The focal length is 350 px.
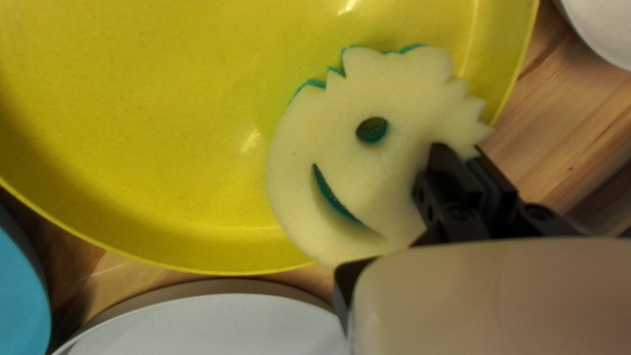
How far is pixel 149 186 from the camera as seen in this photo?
18.7 centimetres

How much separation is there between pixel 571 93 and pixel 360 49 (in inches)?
6.64

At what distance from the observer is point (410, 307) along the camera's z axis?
67 mm

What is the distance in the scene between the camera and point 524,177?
0.252 meters

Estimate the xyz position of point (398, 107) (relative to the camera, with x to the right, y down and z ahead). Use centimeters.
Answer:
(3.5, -2.7, 14.1)

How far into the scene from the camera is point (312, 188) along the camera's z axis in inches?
6.07

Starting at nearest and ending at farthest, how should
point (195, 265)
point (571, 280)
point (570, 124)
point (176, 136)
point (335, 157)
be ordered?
point (571, 280), point (335, 157), point (176, 136), point (195, 265), point (570, 124)

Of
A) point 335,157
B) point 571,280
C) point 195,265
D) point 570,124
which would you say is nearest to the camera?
point 571,280

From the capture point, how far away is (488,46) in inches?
7.06

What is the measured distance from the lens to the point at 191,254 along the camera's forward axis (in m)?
0.200

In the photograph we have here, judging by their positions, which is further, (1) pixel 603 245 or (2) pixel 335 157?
(2) pixel 335 157

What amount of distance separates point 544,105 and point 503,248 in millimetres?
188

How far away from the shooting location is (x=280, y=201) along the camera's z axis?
0.155 m

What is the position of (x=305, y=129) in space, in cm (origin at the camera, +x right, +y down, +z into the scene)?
(-0.3, -1.9, 14.4)

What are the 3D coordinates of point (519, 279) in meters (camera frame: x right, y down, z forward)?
(0.042, 0.021, 0.070)

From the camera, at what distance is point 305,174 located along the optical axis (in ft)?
0.495

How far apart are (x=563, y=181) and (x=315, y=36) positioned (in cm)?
22.3

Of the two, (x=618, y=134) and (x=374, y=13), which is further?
(x=618, y=134)

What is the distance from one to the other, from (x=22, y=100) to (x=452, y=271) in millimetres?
182

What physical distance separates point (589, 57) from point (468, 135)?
0.435ft

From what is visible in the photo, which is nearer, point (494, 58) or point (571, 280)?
point (571, 280)

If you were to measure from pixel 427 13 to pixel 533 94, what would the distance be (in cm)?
9.6

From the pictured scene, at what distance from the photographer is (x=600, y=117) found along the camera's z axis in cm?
23.7
